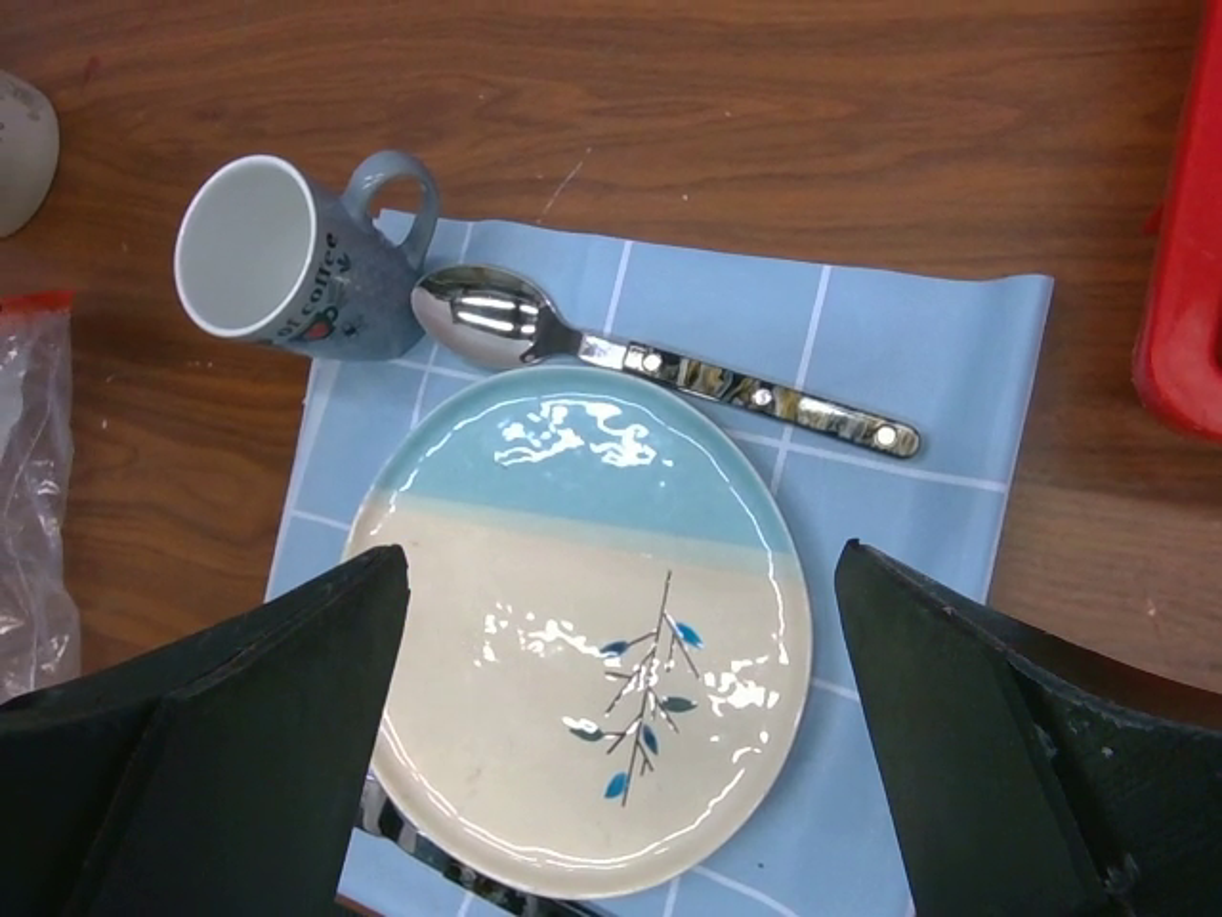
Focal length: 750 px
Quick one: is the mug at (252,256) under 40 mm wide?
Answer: No
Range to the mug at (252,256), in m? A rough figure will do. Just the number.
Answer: 0.30
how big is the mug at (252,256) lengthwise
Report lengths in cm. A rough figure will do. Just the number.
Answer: 9
